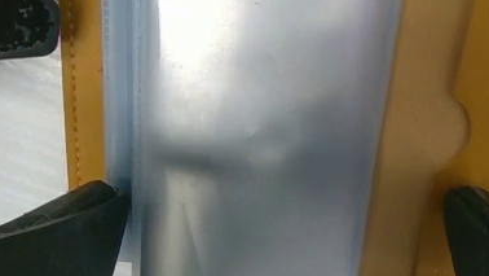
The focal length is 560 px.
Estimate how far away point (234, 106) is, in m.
0.14
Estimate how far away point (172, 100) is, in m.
0.13
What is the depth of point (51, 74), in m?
0.15
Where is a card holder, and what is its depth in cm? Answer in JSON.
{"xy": [260, 18], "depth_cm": 12.9}
